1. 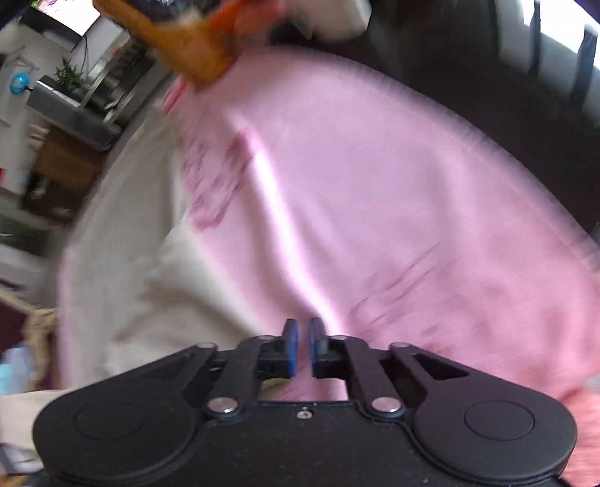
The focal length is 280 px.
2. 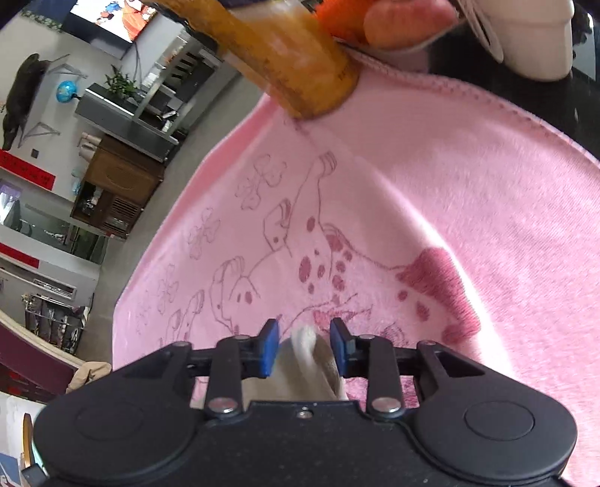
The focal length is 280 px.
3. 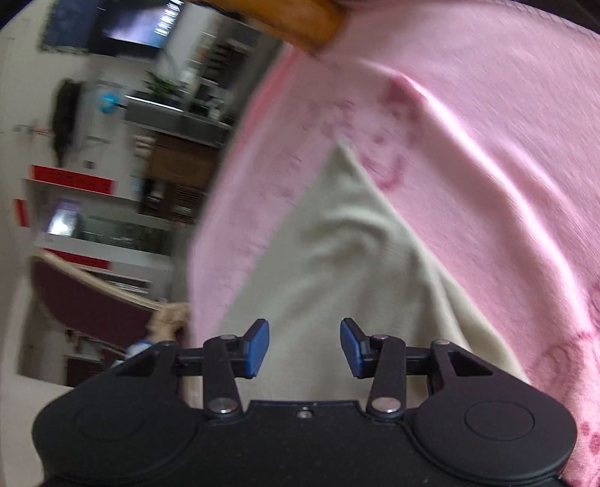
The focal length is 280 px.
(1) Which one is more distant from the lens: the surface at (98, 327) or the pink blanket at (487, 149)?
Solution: surface at (98, 327)
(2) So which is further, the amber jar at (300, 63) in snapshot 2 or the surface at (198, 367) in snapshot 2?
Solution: amber jar at (300, 63) in snapshot 2
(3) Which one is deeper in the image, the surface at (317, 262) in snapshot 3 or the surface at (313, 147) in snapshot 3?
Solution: surface at (313, 147) in snapshot 3
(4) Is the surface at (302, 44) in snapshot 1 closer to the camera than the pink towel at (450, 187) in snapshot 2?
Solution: no
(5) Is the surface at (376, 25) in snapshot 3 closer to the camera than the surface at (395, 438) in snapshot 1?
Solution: no
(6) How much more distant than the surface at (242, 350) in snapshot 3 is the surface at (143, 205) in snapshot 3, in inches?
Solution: 84.1
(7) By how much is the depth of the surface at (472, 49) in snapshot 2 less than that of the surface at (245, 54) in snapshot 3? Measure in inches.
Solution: 59.2
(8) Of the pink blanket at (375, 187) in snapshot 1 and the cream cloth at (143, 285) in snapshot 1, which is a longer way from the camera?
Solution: cream cloth
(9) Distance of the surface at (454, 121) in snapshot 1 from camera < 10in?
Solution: yes
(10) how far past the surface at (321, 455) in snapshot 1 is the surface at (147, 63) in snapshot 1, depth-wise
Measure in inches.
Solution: 54.0
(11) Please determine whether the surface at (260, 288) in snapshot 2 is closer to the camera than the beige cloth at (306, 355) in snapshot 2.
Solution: no
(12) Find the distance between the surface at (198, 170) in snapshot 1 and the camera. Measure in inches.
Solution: 11.9
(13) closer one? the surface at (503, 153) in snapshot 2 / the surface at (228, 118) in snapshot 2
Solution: surface at (503, 153) in snapshot 2
